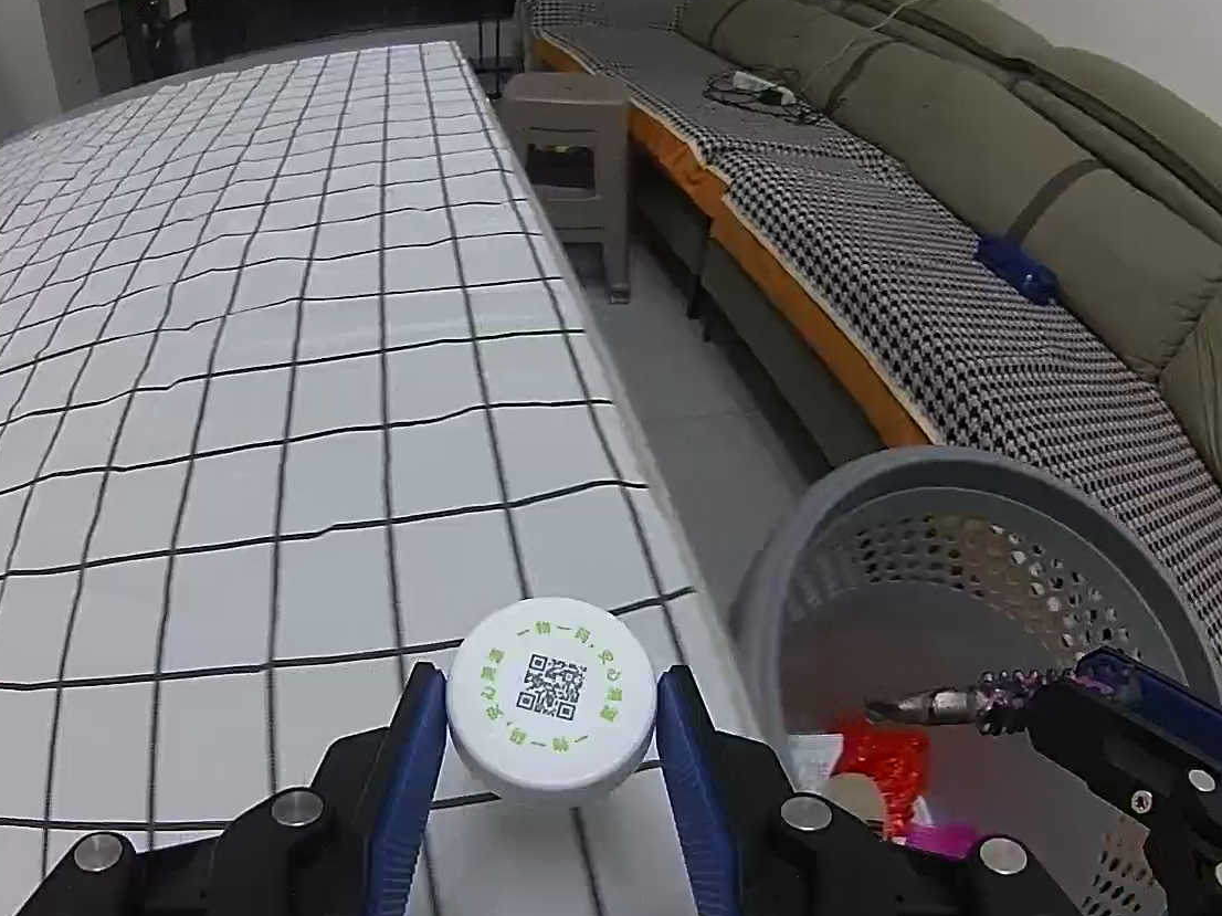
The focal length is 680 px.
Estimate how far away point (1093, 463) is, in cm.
67.4
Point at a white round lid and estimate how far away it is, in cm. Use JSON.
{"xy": [548, 687], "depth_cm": 11.5}
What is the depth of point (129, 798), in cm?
15.1
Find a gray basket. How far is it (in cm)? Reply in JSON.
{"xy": [923, 567], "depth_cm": 33.0}
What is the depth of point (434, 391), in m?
0.258
